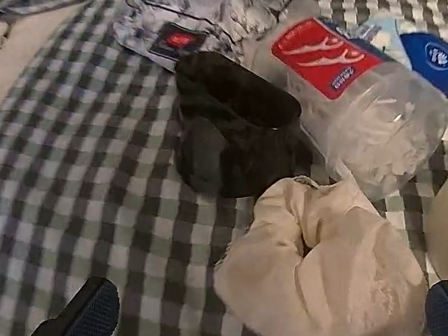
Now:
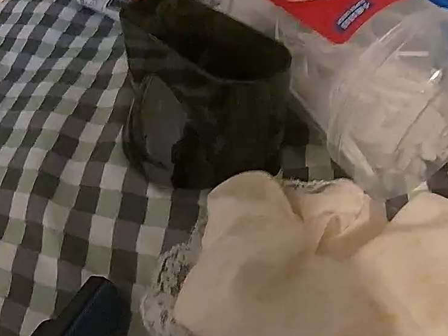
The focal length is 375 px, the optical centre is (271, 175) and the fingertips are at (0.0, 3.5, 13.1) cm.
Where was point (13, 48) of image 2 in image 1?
[67, 82]
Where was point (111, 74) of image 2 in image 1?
[158, 109]
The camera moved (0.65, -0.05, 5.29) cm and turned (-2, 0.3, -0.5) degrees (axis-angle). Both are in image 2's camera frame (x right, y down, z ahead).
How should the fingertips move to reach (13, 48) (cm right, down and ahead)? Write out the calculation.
In image 1: (67, 82)
Lens distortion: too large to triangulate
Depth ~ 16.5 cm
Right of the camera ~ -14.5 cm
Down from the camera ~ -7.1 cm
Offset = (right, down, depth) - fingertips = (-14.5, -7.1, 16.5) - (0.0, 3.5, 13.1) = (-14.5, -10.6, 3.4) cm
If I closed now, would that point be between the fingertips? no
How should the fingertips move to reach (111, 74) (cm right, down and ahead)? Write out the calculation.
In image 1: (158, 109)
Lens distortion: too large to triangulate
Depth ~ 15.9 cm
Right of the camera ~ -7.4 cm
Down from the camera ~ -4.7 cm
Offset = (right, down, depth) - fingertips = (-7.4, -4.7, 15.9) - (0.0, 3.5, 13.1) = (-7.4, -8.2, 2.8) cm
If I closed now, would that point be between the fingertips? no
